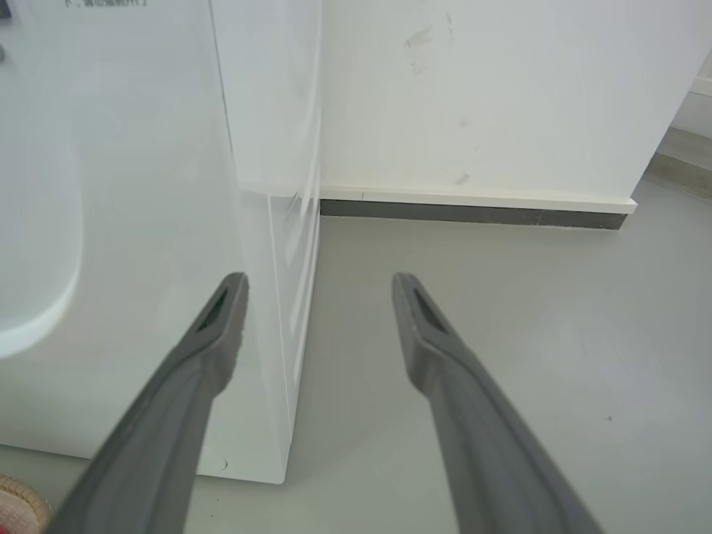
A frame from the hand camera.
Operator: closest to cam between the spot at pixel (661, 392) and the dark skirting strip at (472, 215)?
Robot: spot at pixel (661, 392)
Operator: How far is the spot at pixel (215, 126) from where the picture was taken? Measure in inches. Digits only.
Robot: 5.4
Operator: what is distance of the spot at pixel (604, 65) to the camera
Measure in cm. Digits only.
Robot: 66.9
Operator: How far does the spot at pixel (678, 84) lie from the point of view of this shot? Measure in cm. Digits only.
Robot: 69.0
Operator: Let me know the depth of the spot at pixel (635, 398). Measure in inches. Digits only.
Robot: 22.4
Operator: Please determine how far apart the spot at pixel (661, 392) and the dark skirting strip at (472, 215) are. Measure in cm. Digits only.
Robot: 46.4
